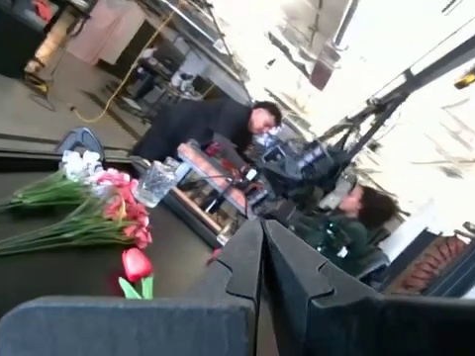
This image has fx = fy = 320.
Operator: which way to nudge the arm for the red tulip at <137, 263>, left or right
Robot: left
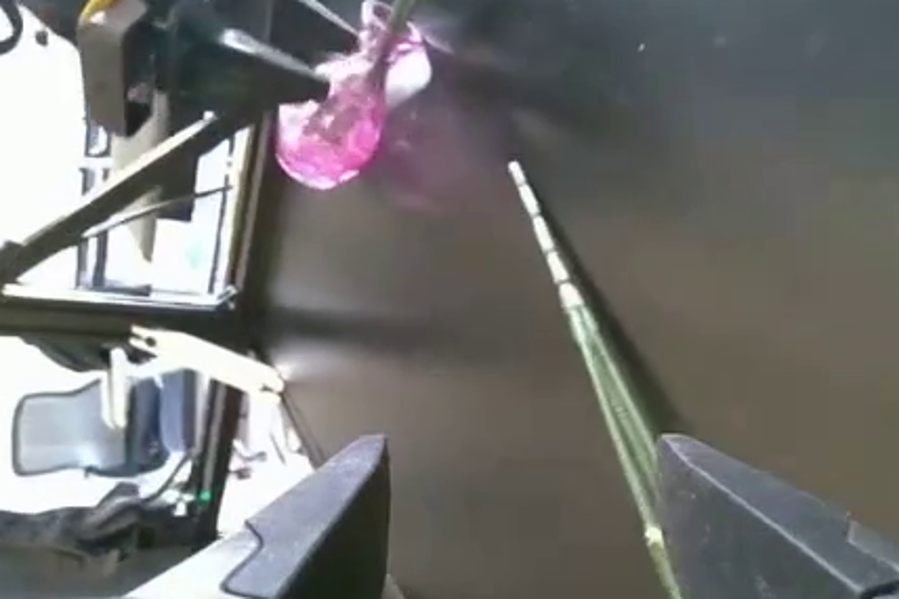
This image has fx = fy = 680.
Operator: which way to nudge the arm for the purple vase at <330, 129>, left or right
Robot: left
